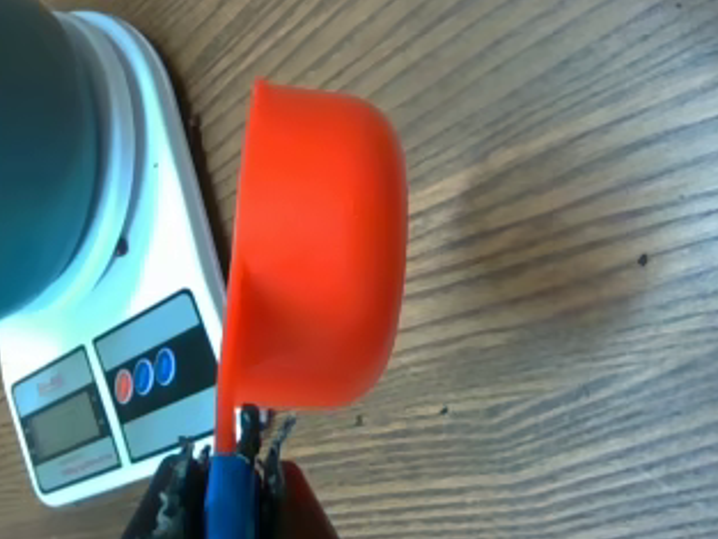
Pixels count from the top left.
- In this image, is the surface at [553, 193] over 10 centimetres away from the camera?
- yes
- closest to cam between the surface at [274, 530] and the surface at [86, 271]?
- the surface at [274, 530]
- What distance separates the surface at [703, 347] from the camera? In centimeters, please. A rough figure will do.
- about 21 centimetres
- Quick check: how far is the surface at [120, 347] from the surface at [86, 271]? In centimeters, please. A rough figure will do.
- about 4 centimetres
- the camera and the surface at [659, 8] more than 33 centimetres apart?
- no
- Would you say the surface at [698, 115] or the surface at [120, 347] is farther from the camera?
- the surface at [120, 347]
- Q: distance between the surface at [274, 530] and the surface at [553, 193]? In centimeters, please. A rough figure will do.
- about 18 centimetres
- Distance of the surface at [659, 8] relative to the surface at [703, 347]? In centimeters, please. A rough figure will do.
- about 9 centimetres
